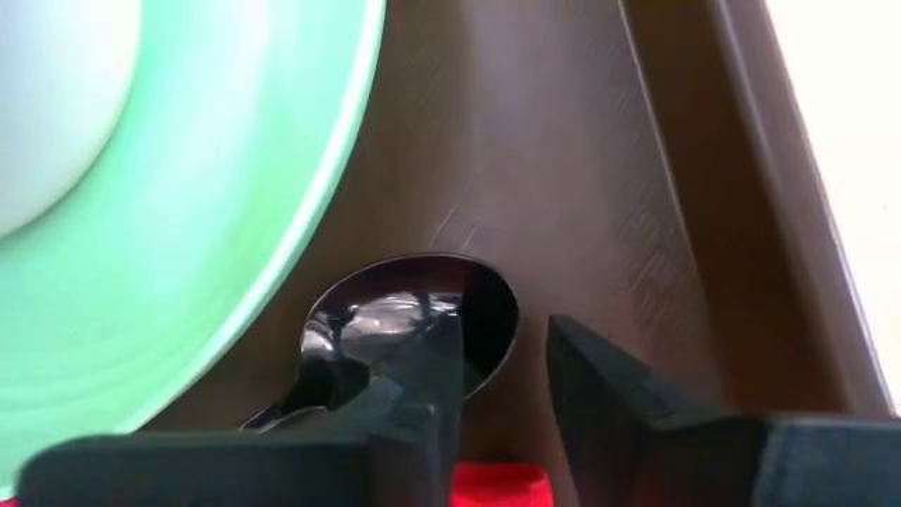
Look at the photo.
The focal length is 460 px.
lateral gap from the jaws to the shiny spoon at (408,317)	Left by 0.024 metres.
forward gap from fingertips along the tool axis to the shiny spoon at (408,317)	0.015 metres.
